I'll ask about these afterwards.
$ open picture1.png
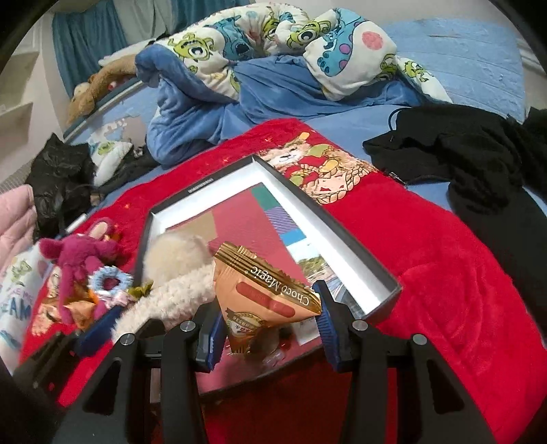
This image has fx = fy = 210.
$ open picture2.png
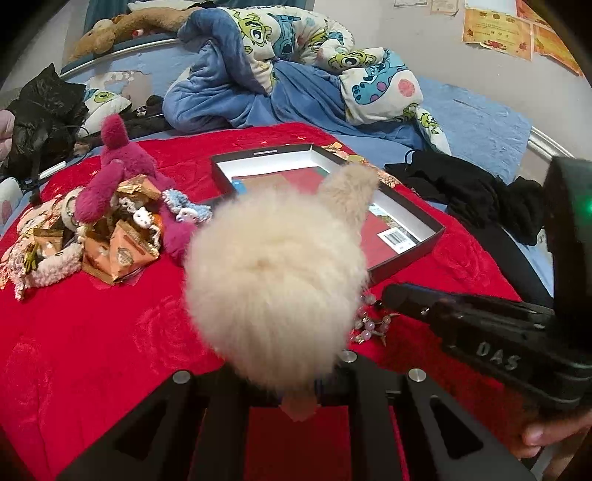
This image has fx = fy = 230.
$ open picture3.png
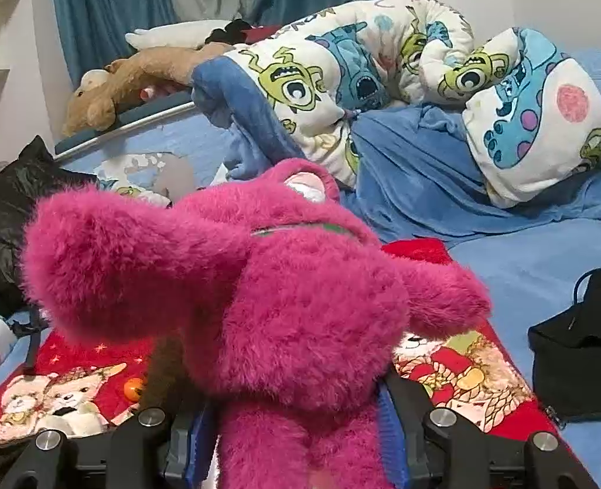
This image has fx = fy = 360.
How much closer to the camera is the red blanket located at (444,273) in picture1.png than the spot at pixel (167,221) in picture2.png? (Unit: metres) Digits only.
0.087
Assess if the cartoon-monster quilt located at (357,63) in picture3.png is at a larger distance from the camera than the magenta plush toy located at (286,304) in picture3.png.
yes
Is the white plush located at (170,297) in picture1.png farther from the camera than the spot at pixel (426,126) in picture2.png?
no
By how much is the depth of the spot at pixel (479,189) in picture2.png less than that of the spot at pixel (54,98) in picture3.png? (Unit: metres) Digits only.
0.924
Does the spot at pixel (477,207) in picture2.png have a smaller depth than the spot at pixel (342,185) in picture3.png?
yes
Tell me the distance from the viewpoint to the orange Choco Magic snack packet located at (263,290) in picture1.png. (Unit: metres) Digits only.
0.088
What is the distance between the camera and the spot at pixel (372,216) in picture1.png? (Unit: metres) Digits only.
0.205
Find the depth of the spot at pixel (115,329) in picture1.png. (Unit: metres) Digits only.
0.112
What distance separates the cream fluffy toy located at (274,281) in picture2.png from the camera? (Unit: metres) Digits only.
0.053
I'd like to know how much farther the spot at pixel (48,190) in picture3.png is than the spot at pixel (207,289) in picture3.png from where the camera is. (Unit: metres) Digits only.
0.992
